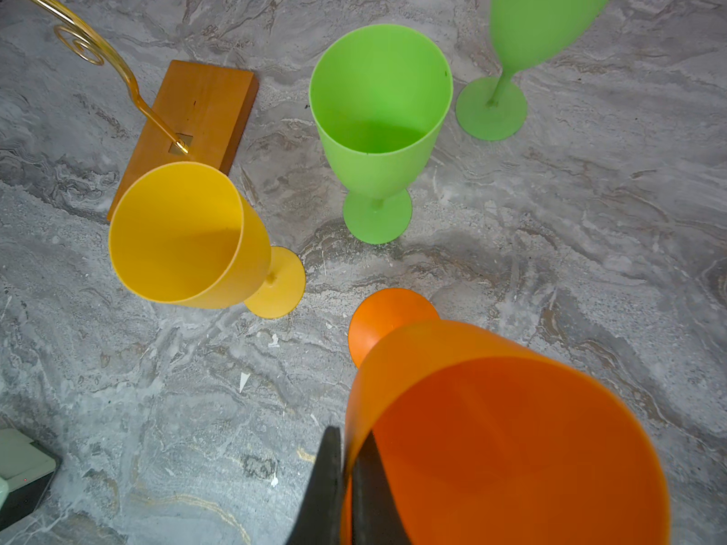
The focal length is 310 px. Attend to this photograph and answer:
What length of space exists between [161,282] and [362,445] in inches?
7.01

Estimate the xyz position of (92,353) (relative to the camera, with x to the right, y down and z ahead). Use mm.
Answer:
(-315, 88, 331)

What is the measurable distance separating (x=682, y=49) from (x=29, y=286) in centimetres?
80.1

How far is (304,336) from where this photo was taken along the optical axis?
31.9 centimetres

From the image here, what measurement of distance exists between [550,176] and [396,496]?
1.096 ft

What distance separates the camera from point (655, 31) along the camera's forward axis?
0.358 metres

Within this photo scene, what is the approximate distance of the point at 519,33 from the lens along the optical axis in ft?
0.761

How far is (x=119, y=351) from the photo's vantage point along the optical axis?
329 millimetres

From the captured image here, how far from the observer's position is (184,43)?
1.339 feet

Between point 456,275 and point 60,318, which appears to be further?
point 60,318

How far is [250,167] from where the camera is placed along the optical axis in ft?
1.187

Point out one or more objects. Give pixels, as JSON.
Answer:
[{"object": "orange wine glass", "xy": [512, 425]}]

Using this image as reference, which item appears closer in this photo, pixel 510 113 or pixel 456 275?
pixel 456 275

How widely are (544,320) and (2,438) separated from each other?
56.6 cm

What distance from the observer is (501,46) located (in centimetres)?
25.2

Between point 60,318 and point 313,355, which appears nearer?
point 313,355

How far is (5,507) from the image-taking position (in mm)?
258

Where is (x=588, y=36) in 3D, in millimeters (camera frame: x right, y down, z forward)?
(254, -251, 363)
